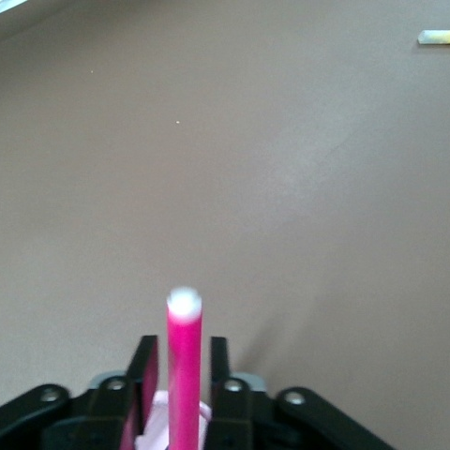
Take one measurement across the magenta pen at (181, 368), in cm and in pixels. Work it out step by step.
Physical span ≈ 1.3 cm
Opposite edges: (168, 368), (201, 368)
Span in pixels = 201 − 168 = 33 px
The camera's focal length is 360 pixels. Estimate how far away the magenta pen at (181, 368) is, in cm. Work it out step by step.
Distance = focal length × physical span / span in pixels = 360 × 1.3 / 33 = 14.2 cm
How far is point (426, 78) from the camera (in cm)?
44.1
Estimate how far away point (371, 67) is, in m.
0.45
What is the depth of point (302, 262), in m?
0.33
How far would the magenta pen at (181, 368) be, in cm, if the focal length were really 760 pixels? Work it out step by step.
Distance = focal length × physical span / span in pixels = 760 × 1.3 / 33 = 29.9 cm
